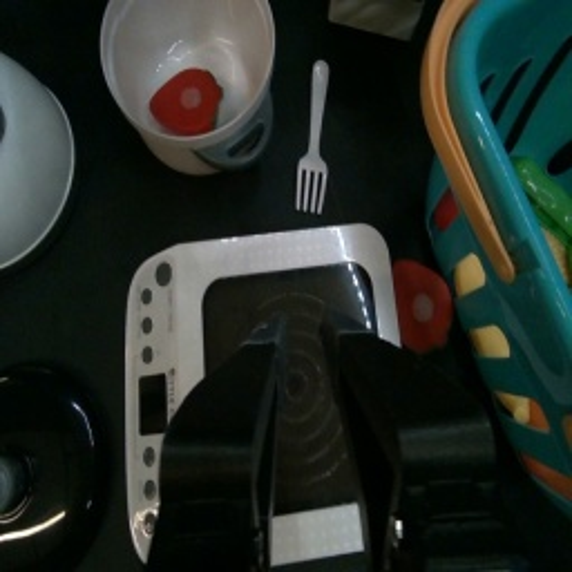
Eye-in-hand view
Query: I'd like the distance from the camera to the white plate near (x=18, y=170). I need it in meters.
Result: Around 0.231 m
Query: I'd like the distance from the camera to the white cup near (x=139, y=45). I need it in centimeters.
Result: Around 26.5 cm
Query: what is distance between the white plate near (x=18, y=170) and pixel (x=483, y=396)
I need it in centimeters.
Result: Around 34.3 cm
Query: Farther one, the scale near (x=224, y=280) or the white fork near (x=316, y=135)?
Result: The white fork
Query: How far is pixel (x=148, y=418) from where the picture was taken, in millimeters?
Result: Around 218 mm
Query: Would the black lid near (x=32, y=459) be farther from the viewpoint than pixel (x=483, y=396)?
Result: No
